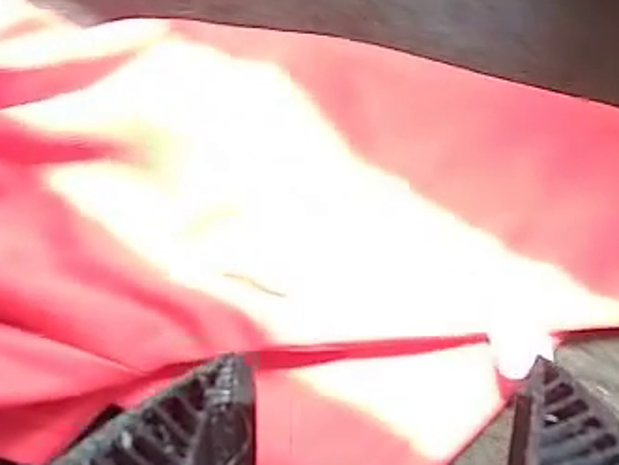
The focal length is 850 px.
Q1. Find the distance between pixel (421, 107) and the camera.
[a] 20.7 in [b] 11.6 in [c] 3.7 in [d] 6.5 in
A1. b

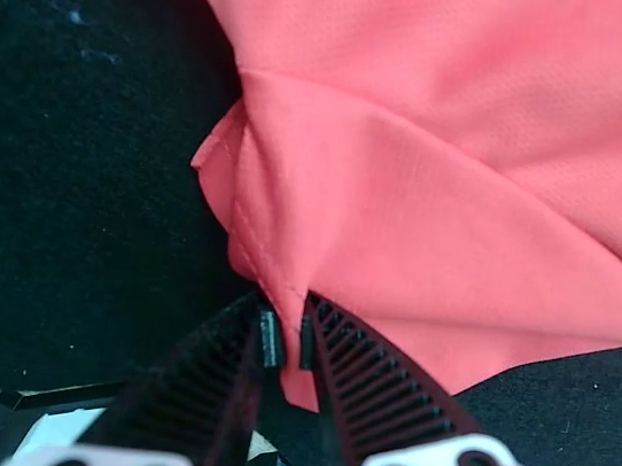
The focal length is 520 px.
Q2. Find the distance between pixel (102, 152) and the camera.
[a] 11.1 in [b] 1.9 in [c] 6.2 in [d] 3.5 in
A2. c

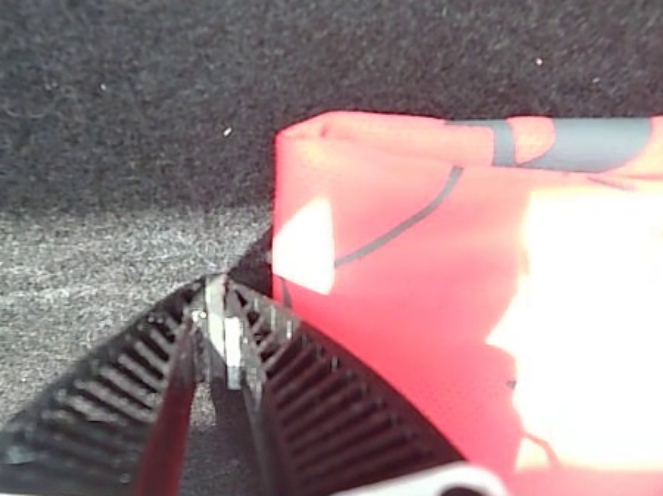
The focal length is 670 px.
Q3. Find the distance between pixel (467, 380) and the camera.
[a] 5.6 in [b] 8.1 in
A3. a

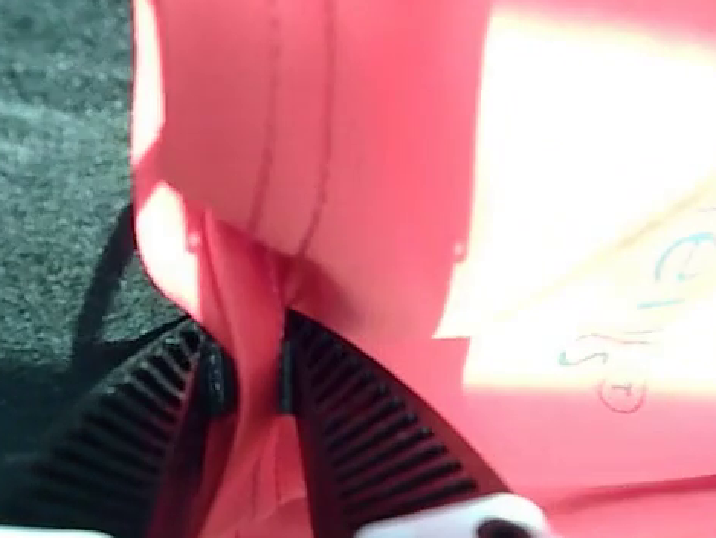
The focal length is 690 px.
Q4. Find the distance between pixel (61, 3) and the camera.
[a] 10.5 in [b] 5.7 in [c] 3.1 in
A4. c

